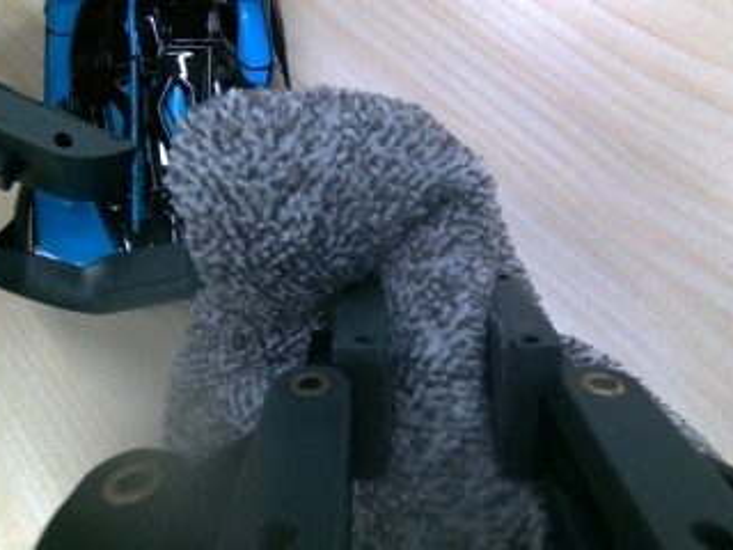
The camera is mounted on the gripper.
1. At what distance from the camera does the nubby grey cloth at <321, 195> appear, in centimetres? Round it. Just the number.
7
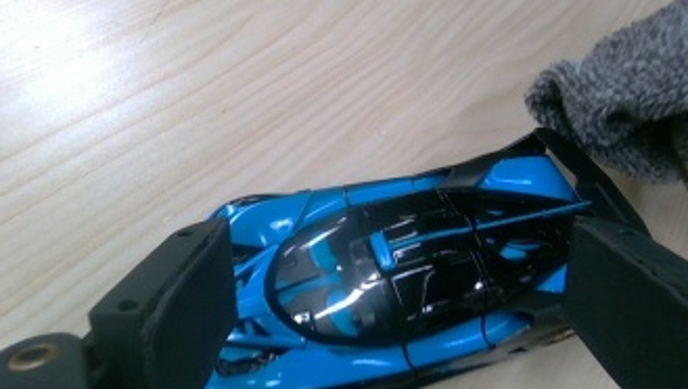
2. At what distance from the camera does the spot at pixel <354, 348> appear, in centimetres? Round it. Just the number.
12
